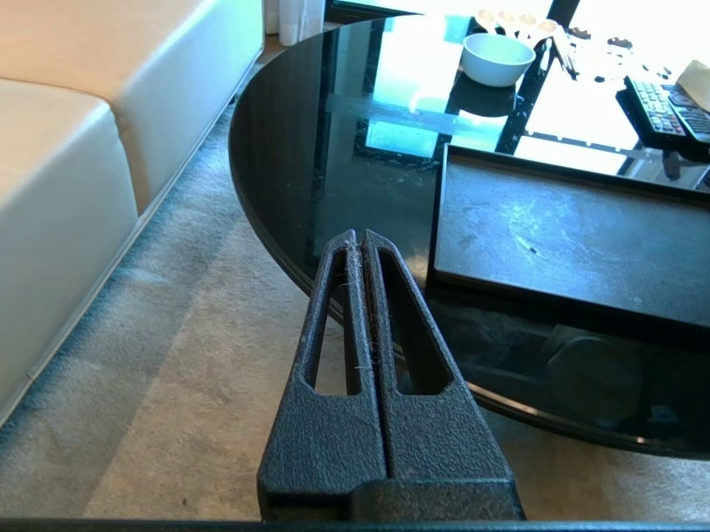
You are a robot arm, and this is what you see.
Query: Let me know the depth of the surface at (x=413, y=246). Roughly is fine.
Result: 54 centimeters
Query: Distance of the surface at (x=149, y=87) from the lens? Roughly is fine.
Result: 86 centimeters
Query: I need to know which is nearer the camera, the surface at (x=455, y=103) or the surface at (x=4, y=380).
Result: the surface at (x=4, y=380)
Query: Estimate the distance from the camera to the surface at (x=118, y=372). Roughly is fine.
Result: 86 centimeters
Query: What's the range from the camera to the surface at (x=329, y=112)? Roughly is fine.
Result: 72 centimeters
